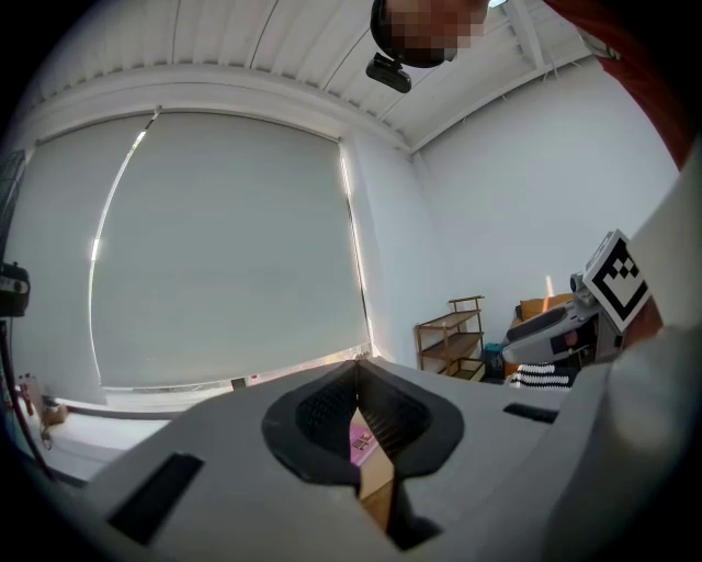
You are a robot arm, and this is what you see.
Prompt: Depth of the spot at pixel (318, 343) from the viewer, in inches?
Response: 38 inches.

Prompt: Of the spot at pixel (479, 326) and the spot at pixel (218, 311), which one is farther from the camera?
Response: The spot at pixel (479, 326).

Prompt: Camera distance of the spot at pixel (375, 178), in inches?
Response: 52 inches.

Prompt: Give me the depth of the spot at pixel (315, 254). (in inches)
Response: 42 inches.

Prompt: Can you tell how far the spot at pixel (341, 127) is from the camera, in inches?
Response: 52 inches.

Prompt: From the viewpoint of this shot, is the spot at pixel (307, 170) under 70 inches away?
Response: Yes.

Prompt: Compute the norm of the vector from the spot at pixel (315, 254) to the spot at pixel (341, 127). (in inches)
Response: 54 inches.

